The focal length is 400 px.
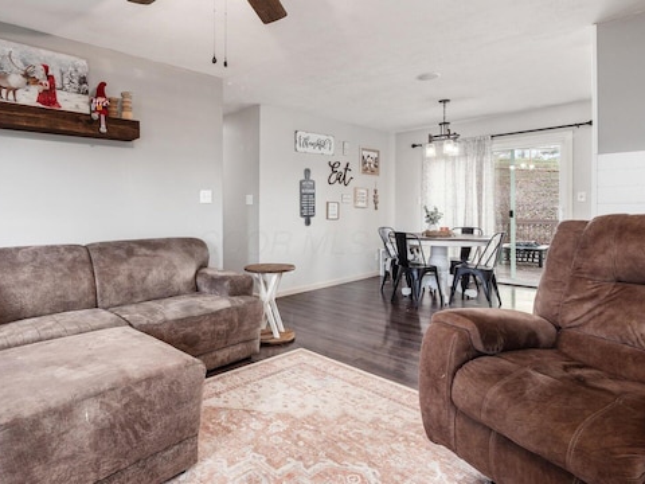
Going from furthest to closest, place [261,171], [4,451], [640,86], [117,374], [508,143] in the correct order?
[508,143], [261,171], [640,86], [117,374], [4,451]

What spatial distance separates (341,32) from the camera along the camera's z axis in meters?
3.03

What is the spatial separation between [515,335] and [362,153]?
5166 mm

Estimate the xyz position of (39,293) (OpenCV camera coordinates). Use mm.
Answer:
(-1848, 338, 2445)

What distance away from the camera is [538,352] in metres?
1.83

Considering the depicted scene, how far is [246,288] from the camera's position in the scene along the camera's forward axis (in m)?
3.16

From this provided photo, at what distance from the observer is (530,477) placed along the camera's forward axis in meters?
1.38

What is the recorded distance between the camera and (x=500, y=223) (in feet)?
21.5

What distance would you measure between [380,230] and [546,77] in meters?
2.45

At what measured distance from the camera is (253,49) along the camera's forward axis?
327 centimetres

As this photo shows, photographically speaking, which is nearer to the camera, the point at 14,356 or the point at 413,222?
the point at 14,356

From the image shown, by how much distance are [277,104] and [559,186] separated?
156 inches

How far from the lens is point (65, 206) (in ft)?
9.61

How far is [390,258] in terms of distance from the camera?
5.72 meters

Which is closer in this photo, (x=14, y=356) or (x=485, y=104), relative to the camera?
(x=14, y=356)

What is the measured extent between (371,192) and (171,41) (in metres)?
4.42

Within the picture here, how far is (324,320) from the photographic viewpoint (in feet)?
13.6

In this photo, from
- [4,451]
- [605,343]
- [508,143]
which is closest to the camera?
[4,451]

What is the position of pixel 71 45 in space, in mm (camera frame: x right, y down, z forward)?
(-1954, -1535, 2943)

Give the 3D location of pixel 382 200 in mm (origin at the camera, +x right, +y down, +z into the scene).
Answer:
(1022, -720, 7199)

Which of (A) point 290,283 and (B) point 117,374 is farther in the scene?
(A) point 290,283

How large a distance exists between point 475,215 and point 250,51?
171 inches

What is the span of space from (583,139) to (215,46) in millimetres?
4781
